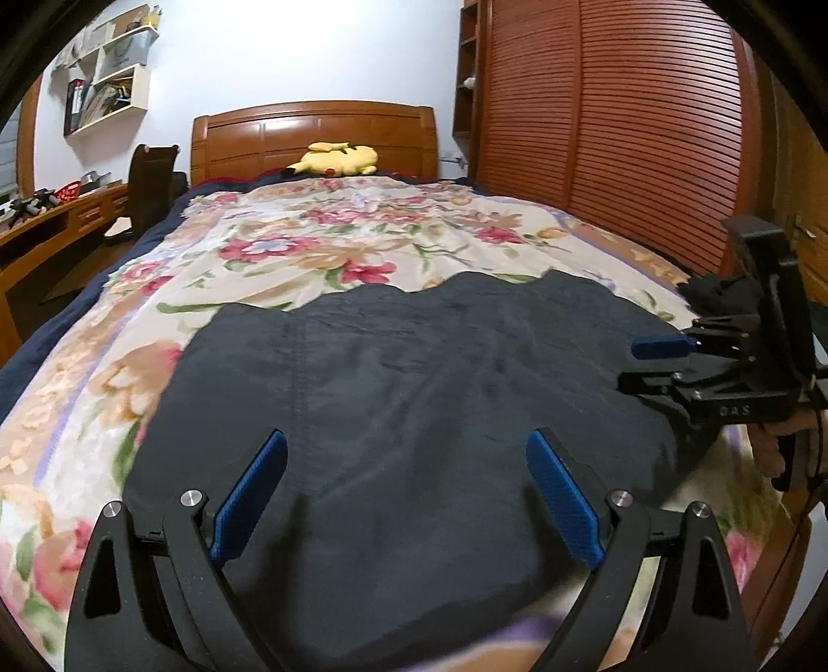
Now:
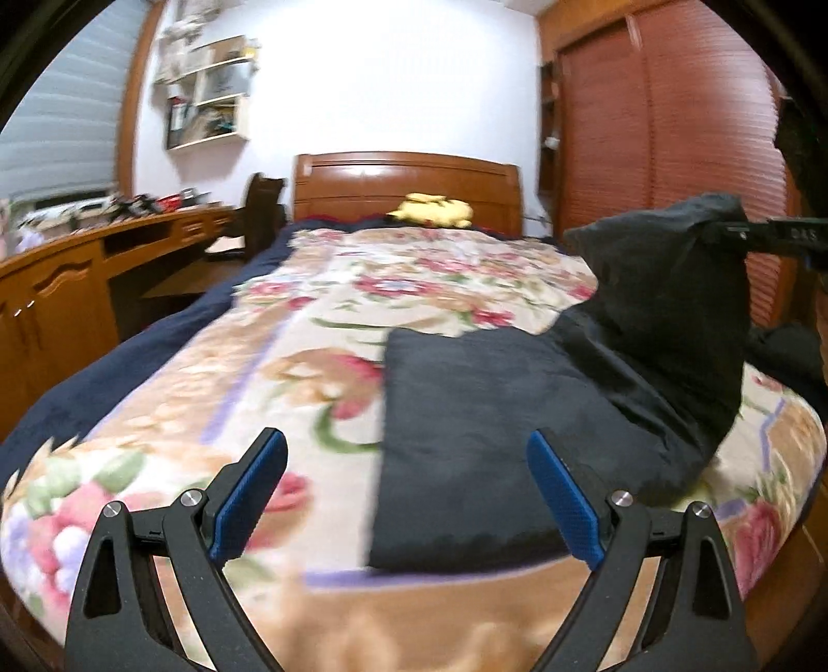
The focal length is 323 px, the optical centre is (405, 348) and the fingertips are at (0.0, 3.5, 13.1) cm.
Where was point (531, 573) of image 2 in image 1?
out of view
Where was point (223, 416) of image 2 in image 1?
[51, 448]
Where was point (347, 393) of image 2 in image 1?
[150, 406]
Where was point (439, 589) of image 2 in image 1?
out of view
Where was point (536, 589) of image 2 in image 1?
out of view
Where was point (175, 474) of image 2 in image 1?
[17, 522]
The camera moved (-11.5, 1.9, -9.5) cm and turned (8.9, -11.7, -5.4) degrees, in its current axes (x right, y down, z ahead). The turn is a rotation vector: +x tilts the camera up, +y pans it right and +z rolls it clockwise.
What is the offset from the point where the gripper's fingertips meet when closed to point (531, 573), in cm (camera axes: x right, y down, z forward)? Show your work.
In image 1: out of view, so can't triangulate
Depth ≈ 14.9 cm
Right of the camera ≈ 7.7 cm
Down from the camera ≈ 13.7 cm
From the fingertips = (right, down, depth) - fingertips = (7.7, 13.7, 14.9) - (0.0, 3.5, 13.1) = (7.7, 10.2, 1.8) cm
Is that point where the fingertips would close? no
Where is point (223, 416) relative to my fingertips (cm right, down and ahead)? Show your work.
In image 1: (51, 448)
Lens distortion: too large to triangulate
Depth ≈ 28.1 cm
Right of the camera ≈ -18.3 cm
Down from the camera ≈ 6.8 cm
From the fingertips = (right, down, depth) - fingertips = (-18.3, 6.8, 28.1) - (0.0, 3.5, 13.1) = (-18.3, 3.3, 15.0) cm
Is that point where the fingertips would close? no
